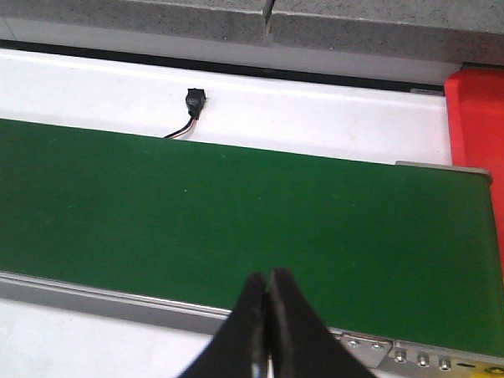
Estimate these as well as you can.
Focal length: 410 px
gripper tip distance to the red plastic tray at (494, 126) ... 0.443 m
